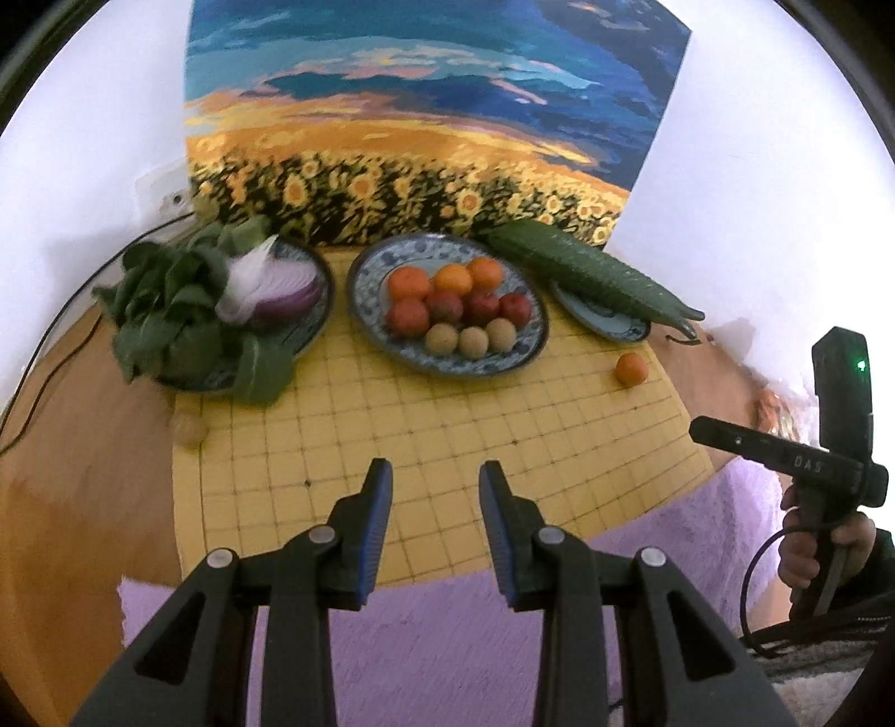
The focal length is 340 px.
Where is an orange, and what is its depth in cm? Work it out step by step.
Location: (455, 278)
Edges: (435, 273), (473, 284)
Size in pixels = √((473 − 435)² + (284 − 273)²) = 40 px
Real size ≈ 3.2 cm
Depth = focal length × real size / size in pixels = 340 × 3.2 / 40 = 27.2 cm
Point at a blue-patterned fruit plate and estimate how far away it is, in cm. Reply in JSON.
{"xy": [604, 321], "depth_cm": 33.6}
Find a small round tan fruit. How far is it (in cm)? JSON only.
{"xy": [474, 339], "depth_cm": 24.7}
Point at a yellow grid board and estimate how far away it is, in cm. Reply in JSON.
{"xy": [594, 450], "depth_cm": 24.6}
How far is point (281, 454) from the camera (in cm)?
19.5
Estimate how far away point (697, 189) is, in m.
0.293
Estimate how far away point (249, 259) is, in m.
0.197
